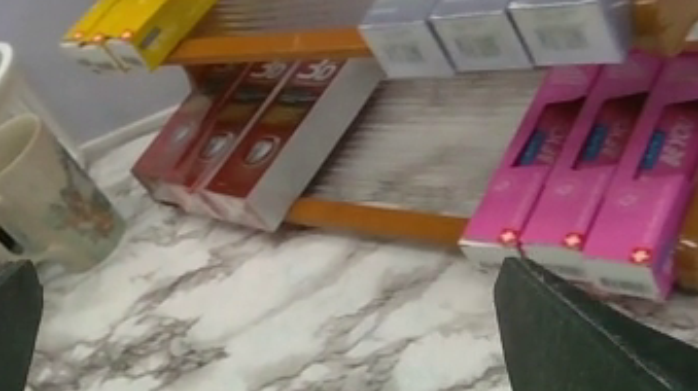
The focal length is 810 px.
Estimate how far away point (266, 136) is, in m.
0.659
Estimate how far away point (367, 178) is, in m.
0.656
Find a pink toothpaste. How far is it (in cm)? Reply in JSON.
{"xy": [635, 231], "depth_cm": 42.3}
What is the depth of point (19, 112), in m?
0.812
